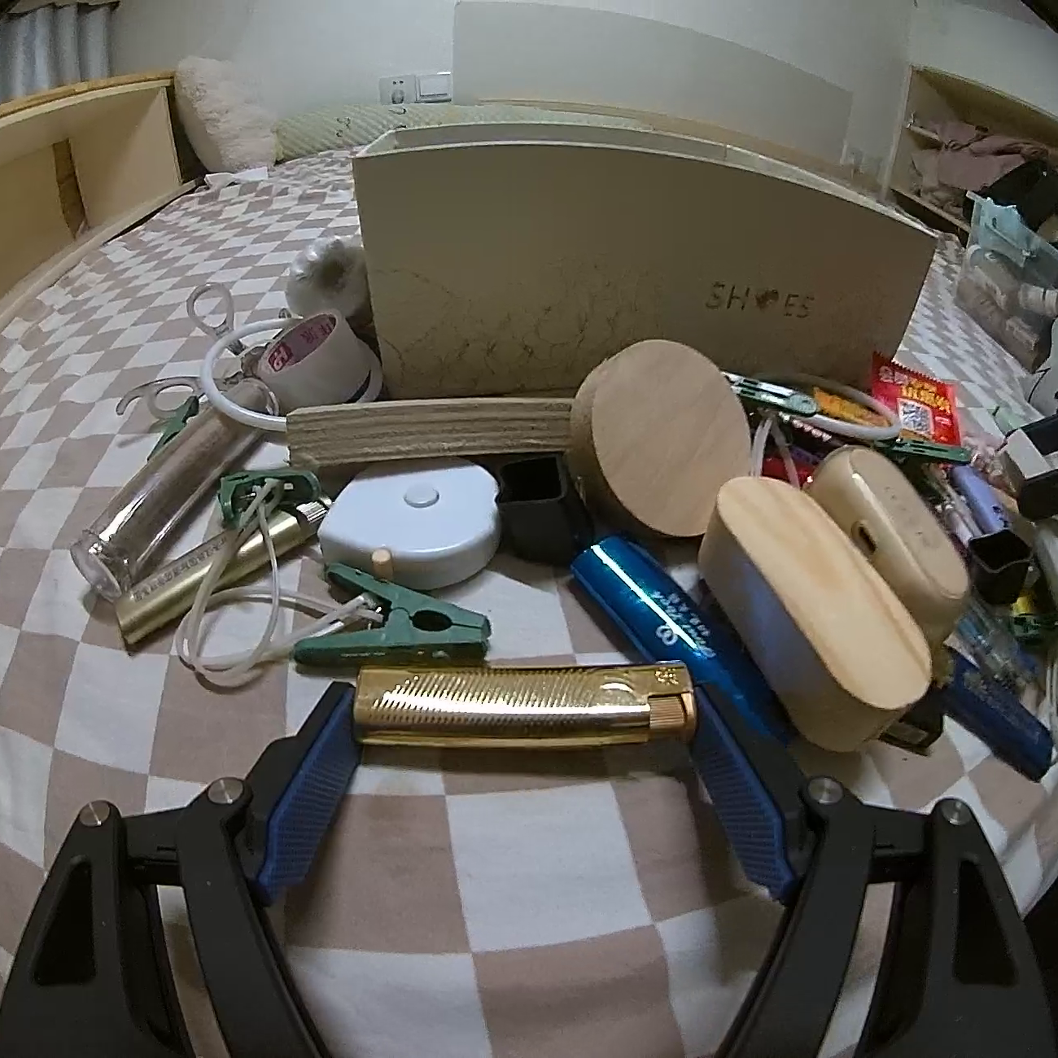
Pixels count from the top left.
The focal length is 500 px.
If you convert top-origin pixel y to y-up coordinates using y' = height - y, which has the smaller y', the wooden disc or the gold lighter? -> the gold lighter
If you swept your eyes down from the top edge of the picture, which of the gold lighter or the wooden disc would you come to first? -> the wooden disc
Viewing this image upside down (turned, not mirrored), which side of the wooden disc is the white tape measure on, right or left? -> right
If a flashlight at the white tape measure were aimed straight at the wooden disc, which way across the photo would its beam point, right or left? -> right
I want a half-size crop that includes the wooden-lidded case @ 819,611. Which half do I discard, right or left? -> left
